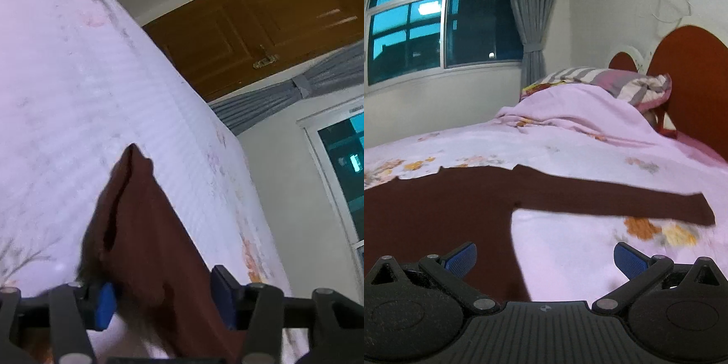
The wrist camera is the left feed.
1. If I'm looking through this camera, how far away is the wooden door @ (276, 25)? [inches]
70.7 inches
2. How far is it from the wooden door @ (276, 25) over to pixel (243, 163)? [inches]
53.3 inches
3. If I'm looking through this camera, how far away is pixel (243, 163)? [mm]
965 millimeters
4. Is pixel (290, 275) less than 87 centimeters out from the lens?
no
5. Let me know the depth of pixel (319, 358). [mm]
55 millimeters
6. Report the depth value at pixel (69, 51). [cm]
16.9 centimeters
